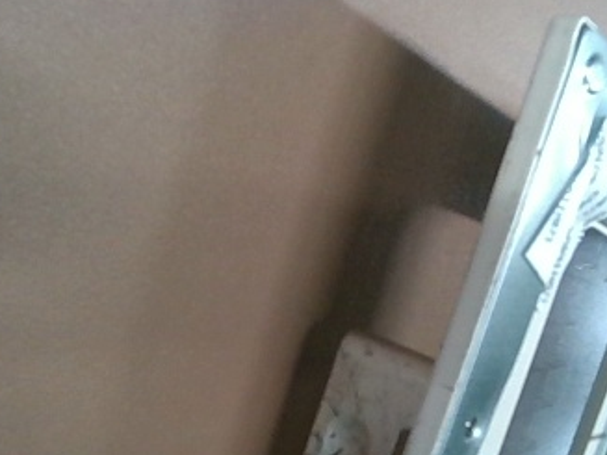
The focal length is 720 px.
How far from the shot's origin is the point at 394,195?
18.8cm

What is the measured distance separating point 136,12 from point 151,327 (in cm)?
5.8

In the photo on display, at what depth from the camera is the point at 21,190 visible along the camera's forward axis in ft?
0.386

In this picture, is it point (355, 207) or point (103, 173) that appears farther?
point (355, 207)

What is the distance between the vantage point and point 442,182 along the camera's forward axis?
20.3cm

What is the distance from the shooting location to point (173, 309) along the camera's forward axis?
0.145 meters

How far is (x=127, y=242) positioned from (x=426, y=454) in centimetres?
7.0

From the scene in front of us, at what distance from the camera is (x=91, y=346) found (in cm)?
13.3

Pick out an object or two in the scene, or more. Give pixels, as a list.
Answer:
- open door [544,322]

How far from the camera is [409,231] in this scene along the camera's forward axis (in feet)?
0.647

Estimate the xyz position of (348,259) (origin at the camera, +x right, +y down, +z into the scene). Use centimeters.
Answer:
(1.1, 0.8, 18.1)

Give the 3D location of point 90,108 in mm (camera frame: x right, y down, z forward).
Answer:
(-35, -19, 123)

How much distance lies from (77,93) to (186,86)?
2.1cm

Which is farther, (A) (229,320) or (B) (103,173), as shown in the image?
(A) (229,320)

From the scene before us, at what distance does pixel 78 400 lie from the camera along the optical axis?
0.440ft

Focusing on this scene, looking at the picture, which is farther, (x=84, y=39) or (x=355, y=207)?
(x=355, y=207)

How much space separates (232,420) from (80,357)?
4.6 cm

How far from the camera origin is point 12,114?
11.4 centimetres
